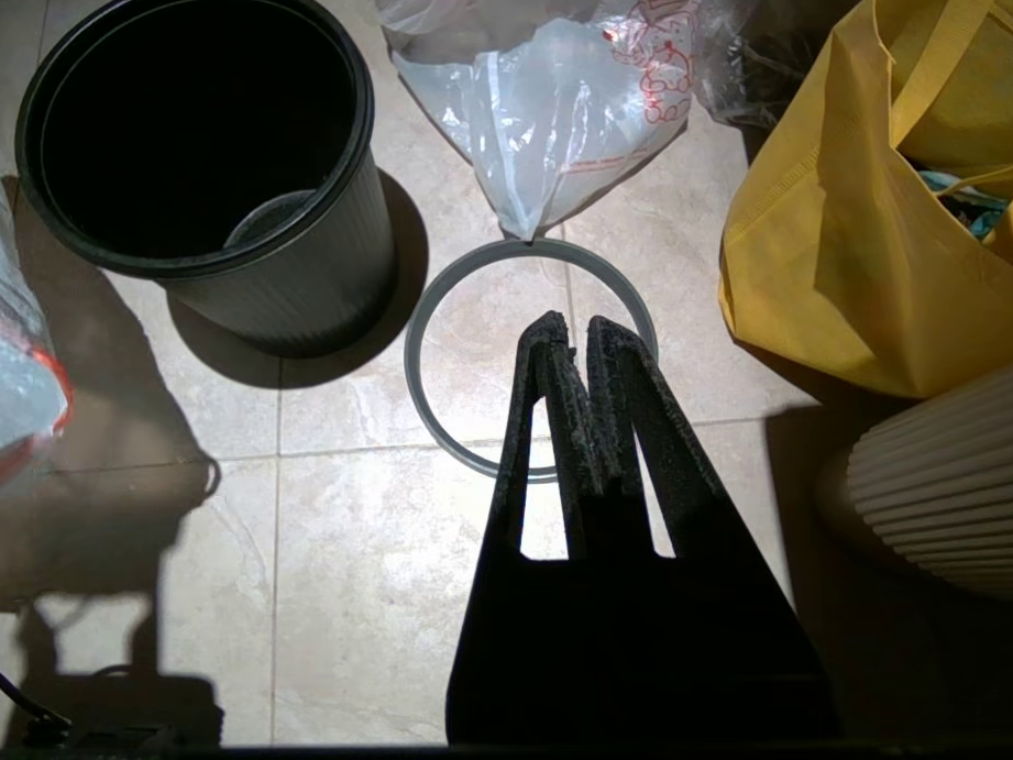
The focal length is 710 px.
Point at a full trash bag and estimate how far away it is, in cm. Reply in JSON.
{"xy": [549, 88], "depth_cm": 73.7}
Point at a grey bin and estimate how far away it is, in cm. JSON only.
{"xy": [305, 264], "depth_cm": 58.2}
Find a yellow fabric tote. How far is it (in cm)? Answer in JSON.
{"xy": [868, 243], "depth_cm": 51.6}
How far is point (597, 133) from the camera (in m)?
0.727
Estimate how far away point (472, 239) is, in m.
0.757
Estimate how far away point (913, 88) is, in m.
0.493
